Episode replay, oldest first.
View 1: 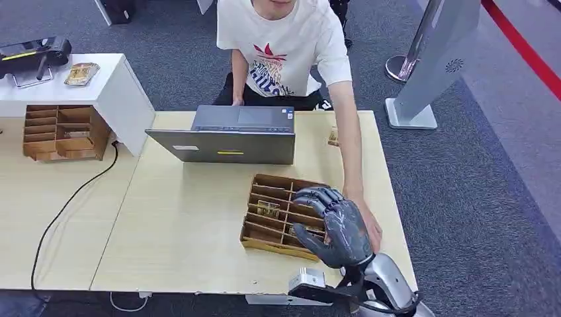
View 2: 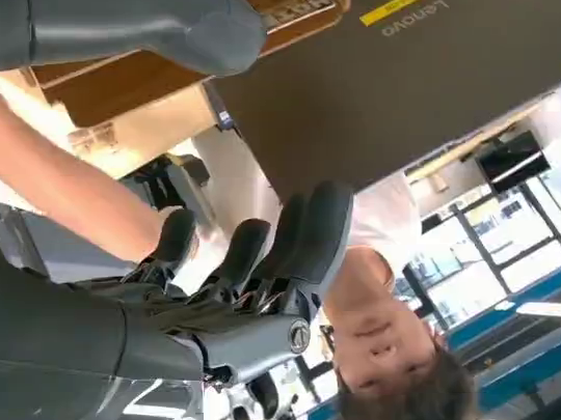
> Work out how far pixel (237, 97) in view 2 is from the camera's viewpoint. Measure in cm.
37.7 centimetres
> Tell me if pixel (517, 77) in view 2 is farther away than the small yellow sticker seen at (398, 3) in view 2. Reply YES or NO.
NO
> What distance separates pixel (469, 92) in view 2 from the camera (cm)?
34.4 centimetres
